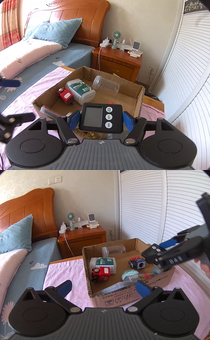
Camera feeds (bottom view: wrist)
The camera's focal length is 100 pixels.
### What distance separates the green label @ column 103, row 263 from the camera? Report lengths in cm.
roughly 30.2cm

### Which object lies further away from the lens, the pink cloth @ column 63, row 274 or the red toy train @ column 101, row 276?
the pink cloth

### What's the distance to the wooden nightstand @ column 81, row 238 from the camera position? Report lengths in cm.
roughly 89.4cm

